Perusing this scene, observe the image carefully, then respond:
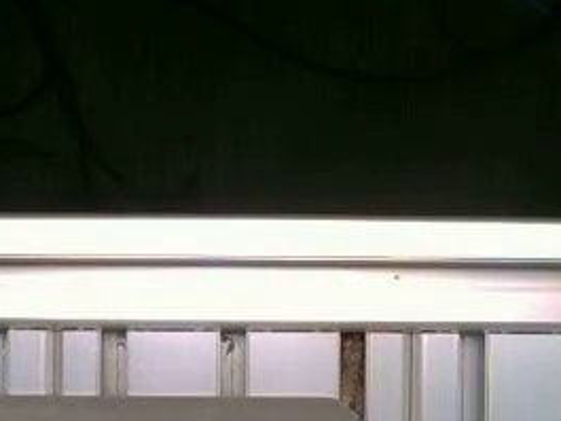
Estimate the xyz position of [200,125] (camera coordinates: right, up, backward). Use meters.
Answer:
(-0.108, 0.110, -1.134)

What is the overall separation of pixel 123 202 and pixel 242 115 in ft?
0.639

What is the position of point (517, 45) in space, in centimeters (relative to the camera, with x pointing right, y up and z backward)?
(31.2, 21.4, -116.6)

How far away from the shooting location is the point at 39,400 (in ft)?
0.859

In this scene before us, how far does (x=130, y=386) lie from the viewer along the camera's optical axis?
27.1cm

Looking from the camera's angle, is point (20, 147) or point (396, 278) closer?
point (396, 278)

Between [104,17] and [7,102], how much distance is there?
0.562 ft

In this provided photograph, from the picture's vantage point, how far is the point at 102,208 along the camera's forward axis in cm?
111.7

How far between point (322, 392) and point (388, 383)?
0.073ft

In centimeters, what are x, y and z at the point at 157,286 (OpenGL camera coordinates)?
(-4.1, -2.5, -27.7)

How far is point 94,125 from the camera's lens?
112.8 centimetres

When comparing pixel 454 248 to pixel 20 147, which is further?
pixel 20 147

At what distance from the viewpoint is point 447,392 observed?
0.278 metres

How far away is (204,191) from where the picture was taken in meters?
1.125

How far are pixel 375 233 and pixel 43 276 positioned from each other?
11.1 cm

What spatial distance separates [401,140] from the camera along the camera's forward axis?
1.147 metres

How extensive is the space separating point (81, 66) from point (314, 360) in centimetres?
93.4

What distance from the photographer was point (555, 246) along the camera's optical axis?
285 millimetres

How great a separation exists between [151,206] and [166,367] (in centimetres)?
86.0

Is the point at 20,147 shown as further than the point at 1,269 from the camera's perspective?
Yes

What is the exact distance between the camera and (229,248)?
0.279 metres
